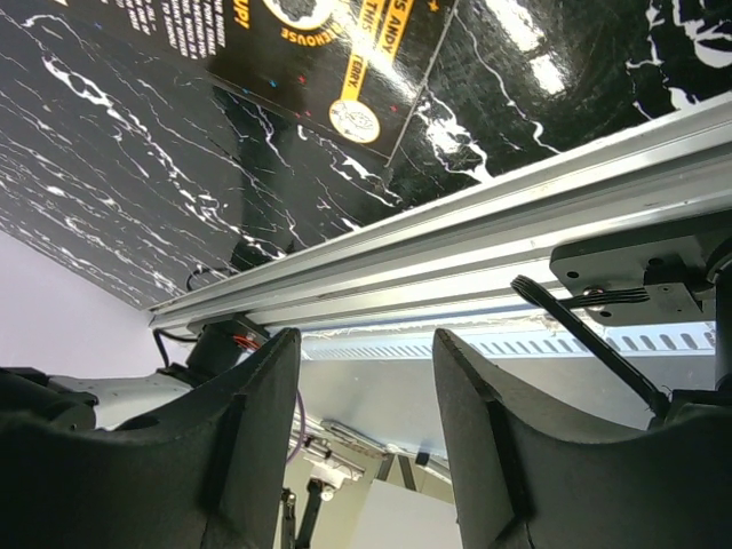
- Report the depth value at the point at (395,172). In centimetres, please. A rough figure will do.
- ~24 centimetres
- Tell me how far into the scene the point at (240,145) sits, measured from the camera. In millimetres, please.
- ~271 millimetres
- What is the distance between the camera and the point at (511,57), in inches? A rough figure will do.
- ~6 inches
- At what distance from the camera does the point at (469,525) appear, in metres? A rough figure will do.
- ~0.10 metres
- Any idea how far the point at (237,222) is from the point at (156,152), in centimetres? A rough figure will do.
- ~8 centimetres
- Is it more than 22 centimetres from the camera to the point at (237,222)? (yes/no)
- yes
